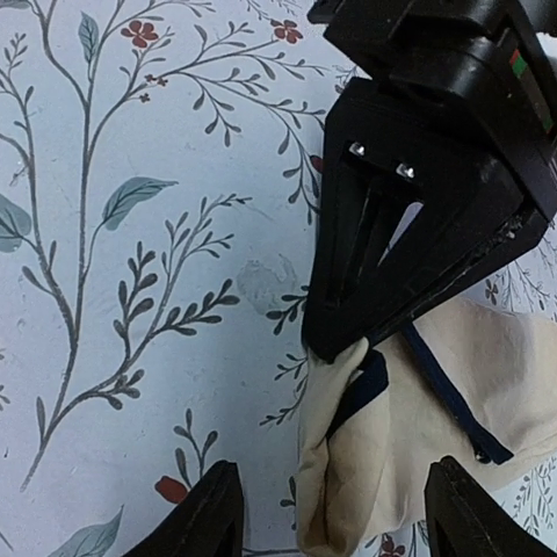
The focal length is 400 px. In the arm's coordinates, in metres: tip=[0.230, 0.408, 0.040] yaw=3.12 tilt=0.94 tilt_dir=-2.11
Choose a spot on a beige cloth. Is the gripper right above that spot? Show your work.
Beige cloth: pixel (362, 476)
Where the gripper would land: (289, 466)
Offset right in the image ≈ 0.017 m
Offset up in the image ≈ -0.004 m
Image right, in the arm's axes = (cos(yaw), sin(yaw)) = (cos(3.12), sin(3.12)) = (-1.000, 0.022)
Image up, in the arm's axes = (-sin(yaw), cos(yaw)) = (-0.022, -1.000)
Move = offset right × image right + offset up × image up = 0.017 × (-1.000, 0.022) + (-0.004) × (-0.022, -1.000) = (-0.017, 0.004) m
Goal = tip + move = (0.230, 0.408) + (-0.017, 0.004) = (0.213, 0.412) m
Distance to move = √((-0.017)² + 0.004²) = 0.017 m
Lined up (within 0.02 m)? 0.017 < 0.02, so yes
